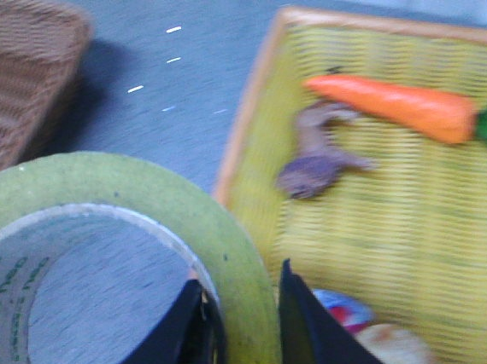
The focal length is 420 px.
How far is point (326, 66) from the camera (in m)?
0.385
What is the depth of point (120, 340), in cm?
32.8
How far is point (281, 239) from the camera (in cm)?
35.1
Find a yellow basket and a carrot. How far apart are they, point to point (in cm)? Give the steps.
Yellow basket: pixel (408, 236), depth ≈ 34.6 cm
Carrot: pixel (442, 115), depth ≈ 35.1 cm
Difference in the image plane ≈ 10.4 cm
Depth difference = 35.1 - 34.6 = 0.5 cm
Straight-line distance = √(difference in the image plane² + depth difference²) = √(10.4² + 0.5²) = 10.4 cm
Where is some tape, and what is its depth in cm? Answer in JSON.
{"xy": [29, 213], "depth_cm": 9.6}
